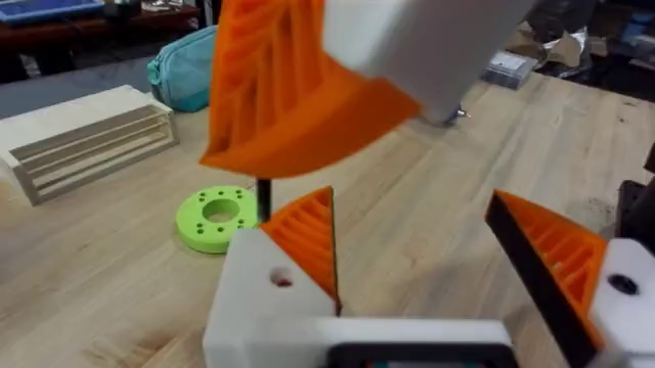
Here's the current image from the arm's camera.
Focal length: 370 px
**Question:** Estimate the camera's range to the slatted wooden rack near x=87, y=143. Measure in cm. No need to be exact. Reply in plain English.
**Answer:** It's about 45 cm away.

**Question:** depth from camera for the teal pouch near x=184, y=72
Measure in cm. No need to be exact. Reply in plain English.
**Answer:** About 57 cm from the camera.

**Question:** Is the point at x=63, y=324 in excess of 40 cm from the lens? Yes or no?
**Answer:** No

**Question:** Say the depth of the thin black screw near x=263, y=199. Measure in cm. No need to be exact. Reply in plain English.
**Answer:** It's 14 cm away.

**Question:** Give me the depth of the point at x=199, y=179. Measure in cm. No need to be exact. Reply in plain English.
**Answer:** Approximately 46 cm.

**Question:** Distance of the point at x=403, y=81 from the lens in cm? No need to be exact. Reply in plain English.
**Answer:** Approximately 6 cm.

